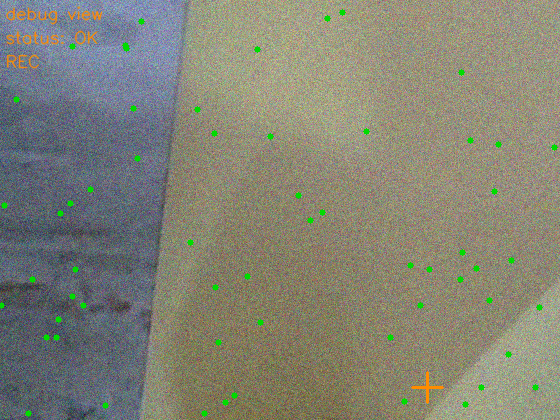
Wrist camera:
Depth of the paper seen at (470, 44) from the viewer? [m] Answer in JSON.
{"result_m": 0.081}
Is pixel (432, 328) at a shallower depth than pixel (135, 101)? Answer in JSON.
{"result": false}
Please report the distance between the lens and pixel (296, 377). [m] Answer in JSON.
{"result_m": 0.083}
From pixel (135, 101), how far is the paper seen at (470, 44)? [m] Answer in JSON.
{"result_m": 0.039}
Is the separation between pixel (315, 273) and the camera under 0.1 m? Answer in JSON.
{"result": true}
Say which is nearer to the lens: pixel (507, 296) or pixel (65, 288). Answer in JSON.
{"result": "pixel (65, 288)"}
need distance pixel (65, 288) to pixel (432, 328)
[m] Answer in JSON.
{"result_m": 0.049}
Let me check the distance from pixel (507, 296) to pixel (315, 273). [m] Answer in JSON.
{"result_m": 0.036}
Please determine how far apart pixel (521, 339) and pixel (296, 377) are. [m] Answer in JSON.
{"result_m": 0.042}
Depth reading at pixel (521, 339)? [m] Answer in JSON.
{"result_m": 0.108}
